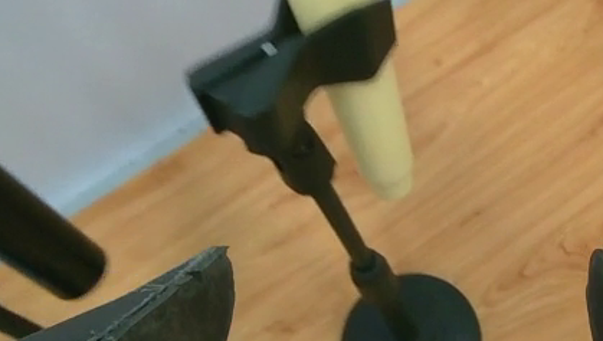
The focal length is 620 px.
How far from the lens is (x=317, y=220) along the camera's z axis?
22.24 inches

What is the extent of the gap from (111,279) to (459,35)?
41.2 cm

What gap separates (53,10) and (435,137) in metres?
0.341

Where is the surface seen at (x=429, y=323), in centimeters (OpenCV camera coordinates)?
(9.7, 11.6, 46.0)

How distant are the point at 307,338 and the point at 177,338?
1.319 ft

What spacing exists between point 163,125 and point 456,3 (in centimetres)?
33.6

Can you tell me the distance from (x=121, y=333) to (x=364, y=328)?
0.396 m

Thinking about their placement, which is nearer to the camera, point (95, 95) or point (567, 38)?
point (567, 38)

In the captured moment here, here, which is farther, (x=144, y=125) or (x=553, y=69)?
(x=144, y=125)

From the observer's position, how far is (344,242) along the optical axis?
33.1cm

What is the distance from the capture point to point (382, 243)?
0.529 meters

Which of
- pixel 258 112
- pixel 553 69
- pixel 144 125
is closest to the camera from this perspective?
pixel 258 112

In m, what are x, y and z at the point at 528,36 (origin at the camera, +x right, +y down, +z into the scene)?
(0.228, -0.135, 0.601)

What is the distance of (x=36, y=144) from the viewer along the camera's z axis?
2.085 ft

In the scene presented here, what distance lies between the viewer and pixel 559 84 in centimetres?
55.8

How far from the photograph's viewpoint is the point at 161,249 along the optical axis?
60.4 cm

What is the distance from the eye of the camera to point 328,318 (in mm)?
509

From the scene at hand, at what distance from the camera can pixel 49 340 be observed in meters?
0.097

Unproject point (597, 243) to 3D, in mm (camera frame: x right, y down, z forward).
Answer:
(236, 58, 463)

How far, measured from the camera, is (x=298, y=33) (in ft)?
0.809

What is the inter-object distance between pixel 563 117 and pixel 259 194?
0.954ft

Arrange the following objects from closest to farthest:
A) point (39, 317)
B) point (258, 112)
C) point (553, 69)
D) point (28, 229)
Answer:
1. point (258, 112)
2. point (28, 229)
3. point (553, 69)
4. point (39, 317)
